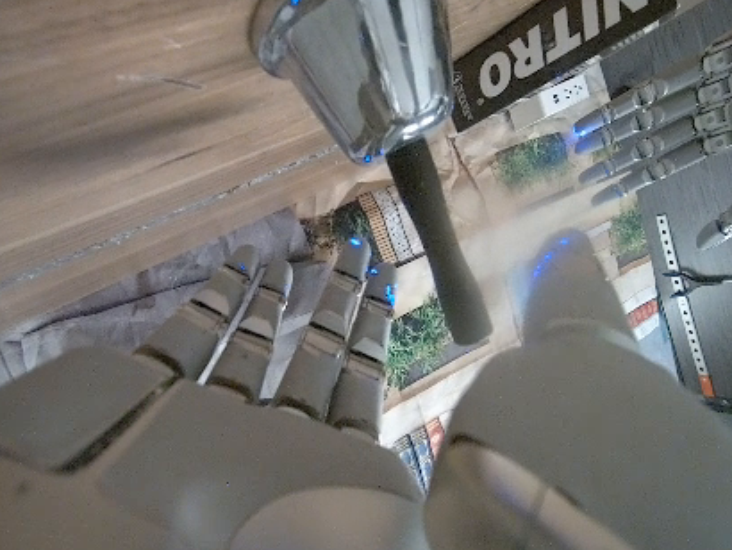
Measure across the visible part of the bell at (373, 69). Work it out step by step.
True span ≈ 6.2 cm
Opposite edges: (265, 69), (450, 69)
Span in pixels = 450 - 265 = 185 px
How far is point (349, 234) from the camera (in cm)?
64.6
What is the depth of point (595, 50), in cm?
23.3
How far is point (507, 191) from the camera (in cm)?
76.9
